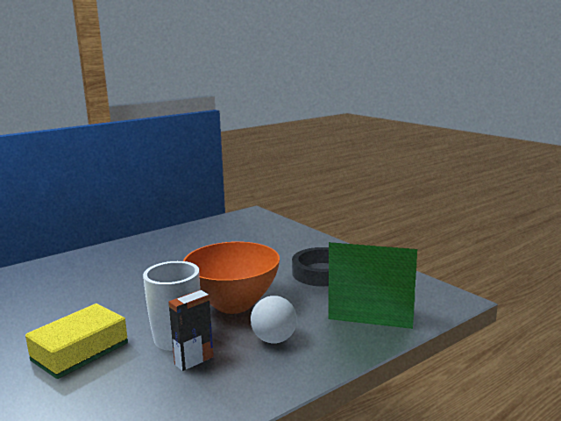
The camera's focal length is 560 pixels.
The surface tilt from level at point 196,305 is 89 degrees.
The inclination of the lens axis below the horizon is 18 degrees.
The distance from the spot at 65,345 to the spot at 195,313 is 149 millimeters.
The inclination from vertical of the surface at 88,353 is 2 degrees.
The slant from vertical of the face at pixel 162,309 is 2 degrees.
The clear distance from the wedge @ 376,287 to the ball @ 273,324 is 57 millimeters.
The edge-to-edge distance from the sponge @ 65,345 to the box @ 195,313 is 82 millimeters.
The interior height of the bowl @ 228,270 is 64 millimeters.
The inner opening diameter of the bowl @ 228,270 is 126 millimeters.
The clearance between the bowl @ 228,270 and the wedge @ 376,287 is 70 millimeters.
